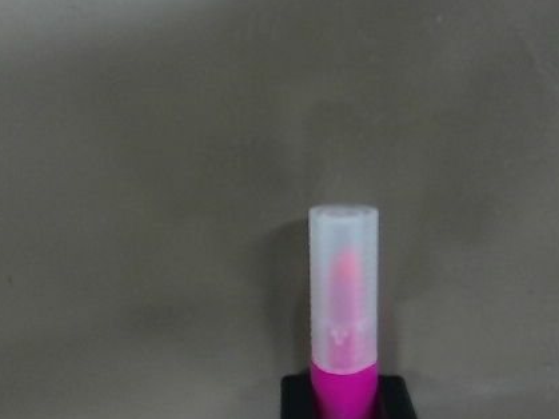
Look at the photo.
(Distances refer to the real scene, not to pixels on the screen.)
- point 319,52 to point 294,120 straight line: 17 mm
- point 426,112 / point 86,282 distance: 96 mm
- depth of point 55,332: 166 mm
